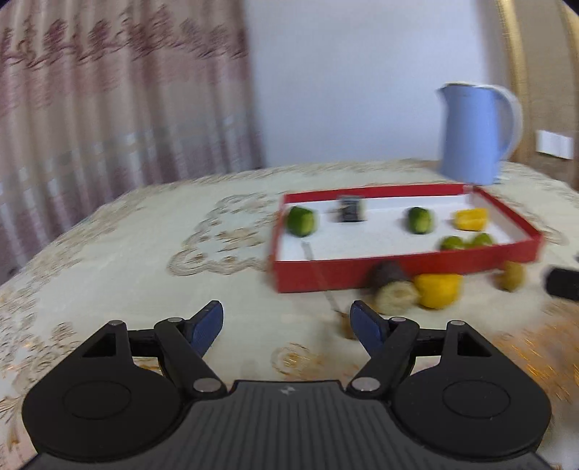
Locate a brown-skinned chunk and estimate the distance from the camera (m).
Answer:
[393,289], 0.193 m

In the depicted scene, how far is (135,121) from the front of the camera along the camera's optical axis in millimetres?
814

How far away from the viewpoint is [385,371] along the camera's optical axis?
65mm

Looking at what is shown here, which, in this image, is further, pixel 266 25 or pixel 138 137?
pixel 266 25

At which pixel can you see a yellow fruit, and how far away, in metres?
(438, 289), 0.193 metres

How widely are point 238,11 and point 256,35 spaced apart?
7.82 inches

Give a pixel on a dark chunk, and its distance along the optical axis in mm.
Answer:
(349, 210), 344 mm

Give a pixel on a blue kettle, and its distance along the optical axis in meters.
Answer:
(474, 134), 0.451 meters

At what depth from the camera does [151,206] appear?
1.807 ft

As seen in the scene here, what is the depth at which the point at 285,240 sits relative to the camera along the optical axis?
1.096 ft

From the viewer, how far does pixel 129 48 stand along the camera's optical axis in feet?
2.180

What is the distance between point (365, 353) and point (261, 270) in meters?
0.145

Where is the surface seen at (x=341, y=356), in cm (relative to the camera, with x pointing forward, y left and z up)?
(17.2, -3.7, -8.0)

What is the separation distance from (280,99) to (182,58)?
559 mm

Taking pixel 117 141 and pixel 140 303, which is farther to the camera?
pixel 117 141

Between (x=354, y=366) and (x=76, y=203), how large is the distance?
899 mm

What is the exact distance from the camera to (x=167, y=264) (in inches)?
12.33

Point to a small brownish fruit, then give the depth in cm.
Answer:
(511, 277), 18.8 cm

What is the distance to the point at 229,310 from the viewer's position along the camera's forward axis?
0.749 feet

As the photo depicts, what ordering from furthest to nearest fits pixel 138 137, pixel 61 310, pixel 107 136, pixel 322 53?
pixel 322 53 > pixel 138 137 > pixel 107 136 > pixel 61 310

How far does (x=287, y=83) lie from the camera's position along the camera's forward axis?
1205 millimetres

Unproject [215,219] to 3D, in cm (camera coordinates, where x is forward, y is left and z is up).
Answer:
(43.1, 11.7, 3.4)
